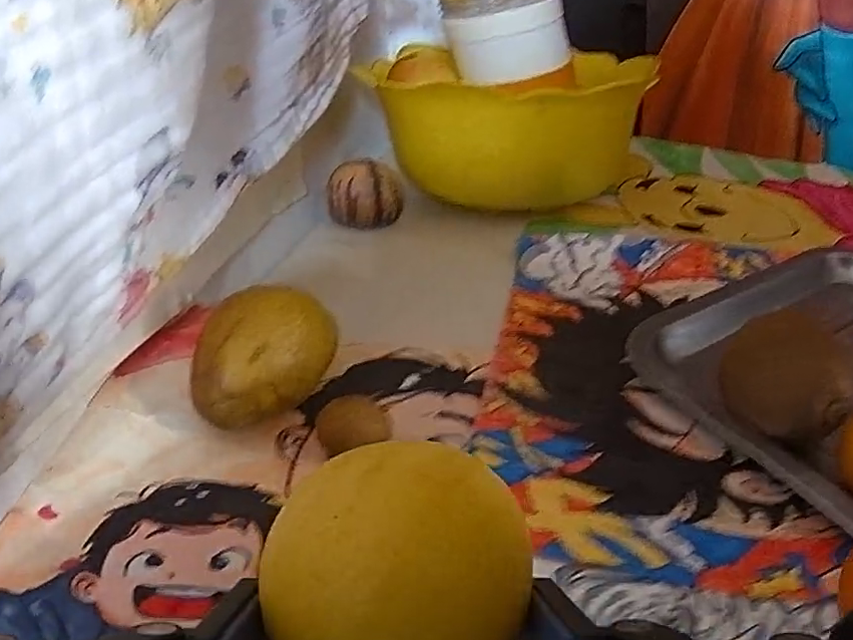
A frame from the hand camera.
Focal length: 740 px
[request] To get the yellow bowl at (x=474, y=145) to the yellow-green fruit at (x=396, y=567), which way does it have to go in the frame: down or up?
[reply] Down
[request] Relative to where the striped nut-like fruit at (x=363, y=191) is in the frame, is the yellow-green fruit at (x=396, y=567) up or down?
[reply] Down
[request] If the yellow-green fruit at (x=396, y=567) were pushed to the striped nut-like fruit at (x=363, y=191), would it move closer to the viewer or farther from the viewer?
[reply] Farther
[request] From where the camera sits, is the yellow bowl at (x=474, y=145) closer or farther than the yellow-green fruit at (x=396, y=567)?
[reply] Farther
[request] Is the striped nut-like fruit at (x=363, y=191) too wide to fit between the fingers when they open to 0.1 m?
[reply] No
